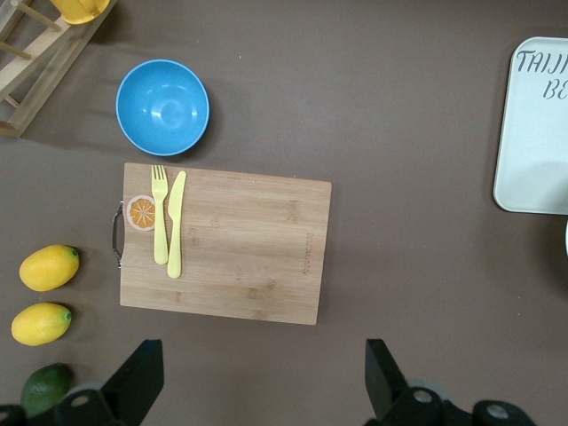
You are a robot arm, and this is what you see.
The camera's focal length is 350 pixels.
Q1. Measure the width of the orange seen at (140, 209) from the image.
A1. approx. 4.8 centimeters

